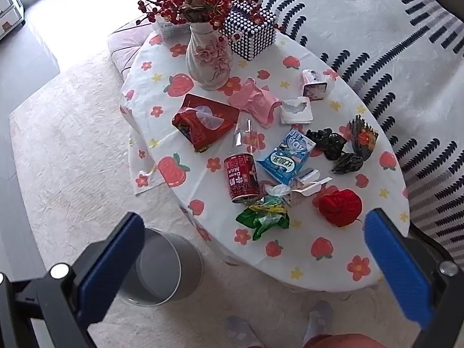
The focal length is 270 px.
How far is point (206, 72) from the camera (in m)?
0.61
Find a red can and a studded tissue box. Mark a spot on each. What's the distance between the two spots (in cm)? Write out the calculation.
Red can: pixel (244, 189), depth ≈ 52.2 cm
Studded tissue box: pixel (254, 39), depth ≈ 67.7 cm
Difference in the image plane ≈ 36.3 cm
Depth difference = 67.7 - 52.2 = 15.5 cm
Distance = √(difference in the image plane² + depth difference²) = √(36.3² + 15.5²) = 39.5 cm
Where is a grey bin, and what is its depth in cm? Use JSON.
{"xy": [166, 271], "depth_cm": 80.3}
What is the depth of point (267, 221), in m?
0.50
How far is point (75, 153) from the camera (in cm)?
102.7
